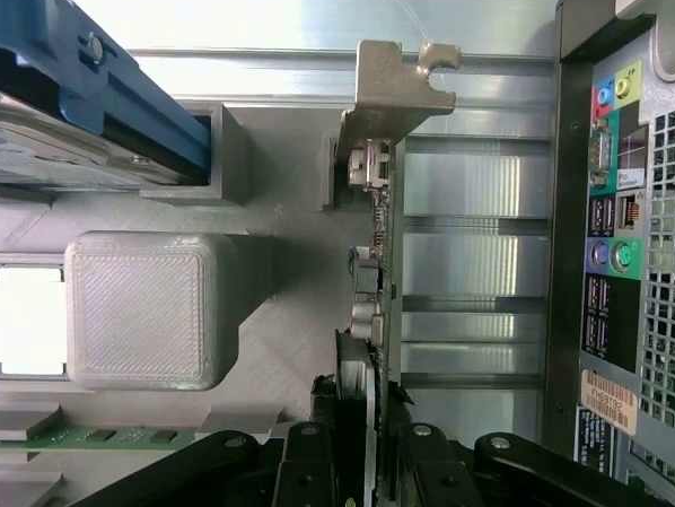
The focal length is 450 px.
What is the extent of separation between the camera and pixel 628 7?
162 mm

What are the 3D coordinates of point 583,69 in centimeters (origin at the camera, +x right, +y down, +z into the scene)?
(11.3, -8.4, 20.3)

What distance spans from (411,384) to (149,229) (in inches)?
5.99

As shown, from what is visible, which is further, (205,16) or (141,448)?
(205,16)

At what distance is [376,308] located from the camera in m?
0.146

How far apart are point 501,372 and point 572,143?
117 mm

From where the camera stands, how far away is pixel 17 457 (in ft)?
0.638

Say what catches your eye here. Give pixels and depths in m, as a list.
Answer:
- gpu (385, 268): 0.140 m
- grey parts tray (282, 323): 0.219 m
- grey printed block (147, 311): 0.076 m
- silvery metal bracket (396, 90): 0.098 m

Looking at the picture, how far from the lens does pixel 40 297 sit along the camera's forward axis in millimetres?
201

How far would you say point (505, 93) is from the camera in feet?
0.727

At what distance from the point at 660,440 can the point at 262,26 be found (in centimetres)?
24.4

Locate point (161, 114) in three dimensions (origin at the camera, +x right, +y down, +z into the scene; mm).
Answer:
(-52, -41, 132)

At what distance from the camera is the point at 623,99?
0.182 m

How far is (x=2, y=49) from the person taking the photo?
0.225ft

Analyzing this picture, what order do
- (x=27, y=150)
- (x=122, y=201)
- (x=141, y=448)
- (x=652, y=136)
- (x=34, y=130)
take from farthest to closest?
(x=122, y=201) > (x=141, y=448) > (x=652, y=136) > (x=27, y=150) > (x=34, y=130)

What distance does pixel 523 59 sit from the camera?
8.66 inches

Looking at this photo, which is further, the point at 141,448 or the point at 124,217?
the point at 124,217

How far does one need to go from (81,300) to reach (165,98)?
0.080m
